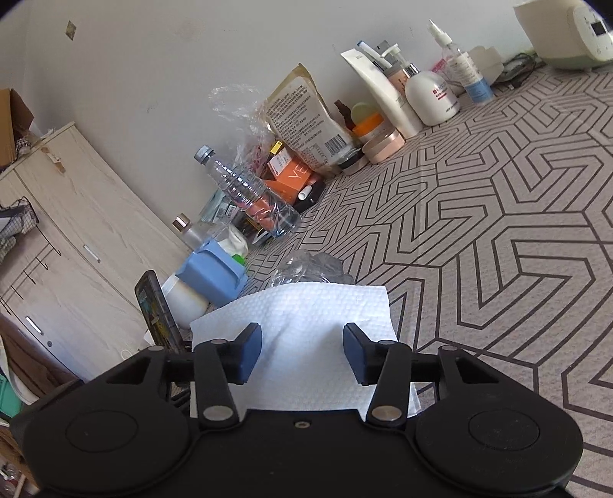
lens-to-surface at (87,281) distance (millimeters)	851
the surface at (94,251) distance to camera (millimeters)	902
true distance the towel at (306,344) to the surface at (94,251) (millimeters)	1120
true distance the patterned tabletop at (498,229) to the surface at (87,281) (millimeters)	1168
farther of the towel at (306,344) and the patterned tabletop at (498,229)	patterned tabletop
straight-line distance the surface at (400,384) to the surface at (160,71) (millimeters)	970
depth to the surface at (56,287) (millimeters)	750
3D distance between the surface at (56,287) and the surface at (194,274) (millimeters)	777
